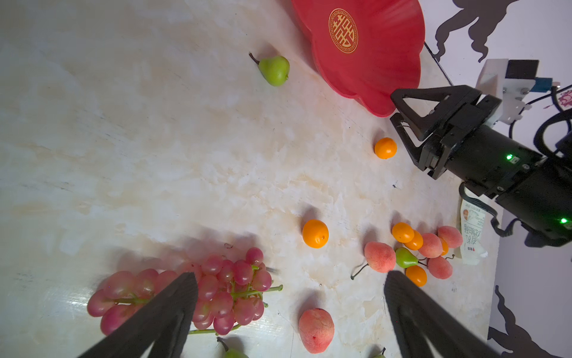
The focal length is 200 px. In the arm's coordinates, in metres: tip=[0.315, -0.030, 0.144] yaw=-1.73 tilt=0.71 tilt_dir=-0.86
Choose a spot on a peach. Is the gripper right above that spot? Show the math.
Peach: pixel (316, 330)
Spot straight below the gripper: (224, 228)
Gap right in the image ≈ 0.099 m
Gap up in the image ≈ -0.114 m
Image right, in the arm's axes = (cos(yaw), sin(yaw)) = (cos(-1.73), sin(-1.73)) = (-0.159, -0.987)
Image up, in the arm's axes = (-sin(yaw), cos(yaw)) = (0.987, -0.159)
Move = gap right * image right + gap up * image up = 0.099 * (-0.159, -0.987) + (-0.114) * (0.987, -0.159) = (-0.128, -0.080) m
Target = tip + move = (0.315, -0.030) + (-0.128, -0.080) = (0.187, -0.110) m
Length of the move = sqrt((-0.128)^2 + (-0.080)^2) = 0.151 m
Lined up (within 0.02 m)? 0.151 >= 0.02, so no
